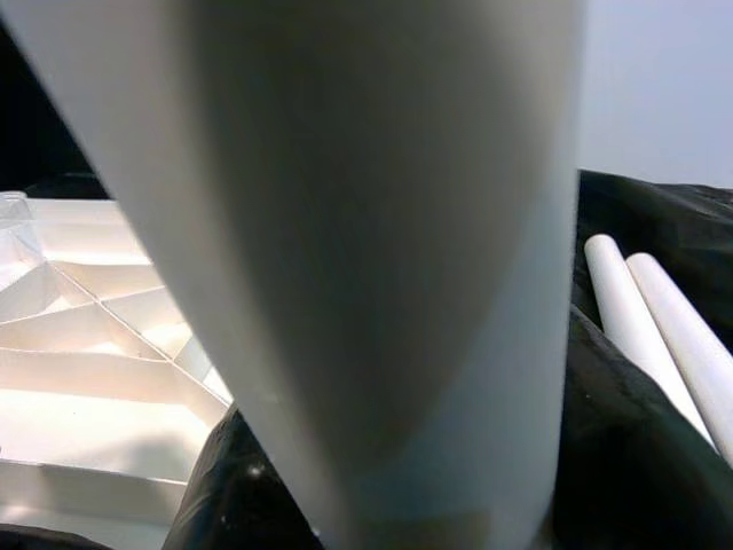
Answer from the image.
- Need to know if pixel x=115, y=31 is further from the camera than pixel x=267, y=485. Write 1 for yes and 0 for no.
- 0
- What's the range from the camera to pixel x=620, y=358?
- Roughly 66 mm from the viewpoint.
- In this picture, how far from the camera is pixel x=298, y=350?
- Maybe 56 mm.
